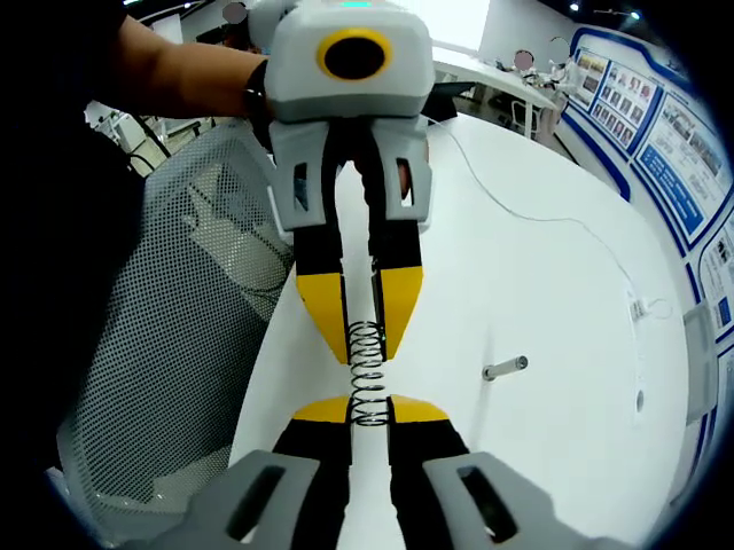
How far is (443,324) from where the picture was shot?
9.24 inches

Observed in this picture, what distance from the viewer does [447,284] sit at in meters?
0.257

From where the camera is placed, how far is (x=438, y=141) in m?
0.411

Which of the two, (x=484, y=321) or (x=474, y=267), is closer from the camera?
(x=484, y=321)

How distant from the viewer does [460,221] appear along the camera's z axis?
11.95 inches

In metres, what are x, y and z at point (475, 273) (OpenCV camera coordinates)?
(0.122, -0.012, 0.266)

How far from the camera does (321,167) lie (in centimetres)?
10.7

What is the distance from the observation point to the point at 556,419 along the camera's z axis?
0.182 metres

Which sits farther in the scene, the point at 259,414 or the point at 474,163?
the point at 474,163

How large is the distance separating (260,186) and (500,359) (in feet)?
1.032

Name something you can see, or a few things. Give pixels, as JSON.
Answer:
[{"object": "mesh chair", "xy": [172, 343]}, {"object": "spring", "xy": [365, 372]}]

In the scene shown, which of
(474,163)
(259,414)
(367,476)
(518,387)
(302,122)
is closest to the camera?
(302,122)

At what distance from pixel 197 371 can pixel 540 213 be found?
541 millimetres

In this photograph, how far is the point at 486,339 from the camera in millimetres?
228

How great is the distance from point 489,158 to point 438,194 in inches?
7.84

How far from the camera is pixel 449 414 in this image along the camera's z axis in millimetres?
193

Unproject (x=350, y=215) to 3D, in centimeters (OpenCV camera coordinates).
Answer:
(-2.6, -8.6, 29.6)

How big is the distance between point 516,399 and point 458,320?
0.110 m
